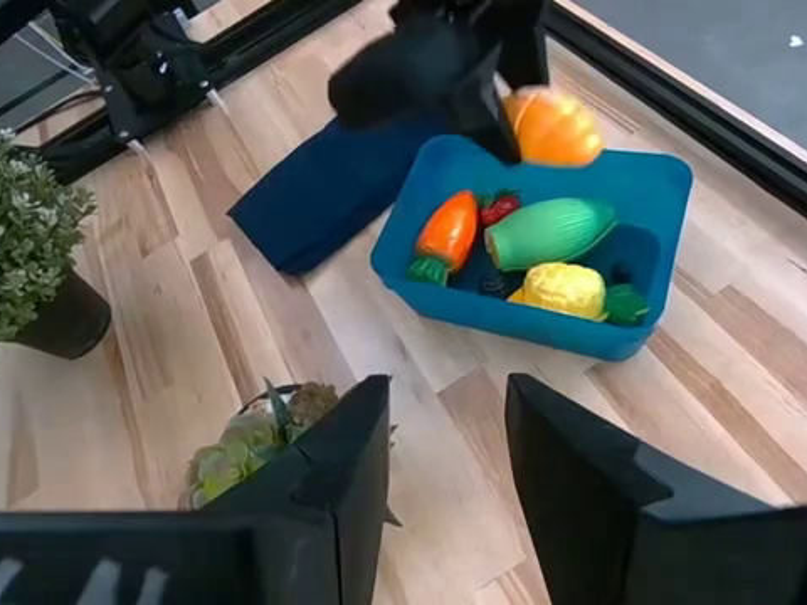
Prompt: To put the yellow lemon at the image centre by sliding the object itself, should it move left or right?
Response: Left.

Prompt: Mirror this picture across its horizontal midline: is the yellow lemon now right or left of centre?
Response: Right.

